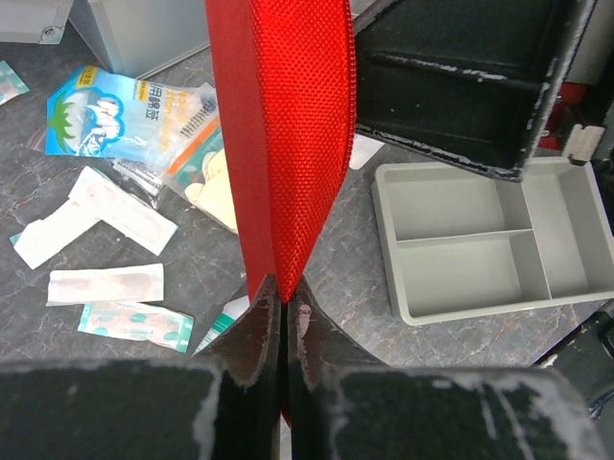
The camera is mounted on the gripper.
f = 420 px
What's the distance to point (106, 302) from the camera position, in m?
0.325 m
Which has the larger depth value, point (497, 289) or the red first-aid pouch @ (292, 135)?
point (497, 289)
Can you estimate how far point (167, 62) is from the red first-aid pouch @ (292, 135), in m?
0.334 m
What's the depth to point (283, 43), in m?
0.096 m
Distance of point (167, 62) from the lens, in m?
0.381 m
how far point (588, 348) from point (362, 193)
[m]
0.272 m
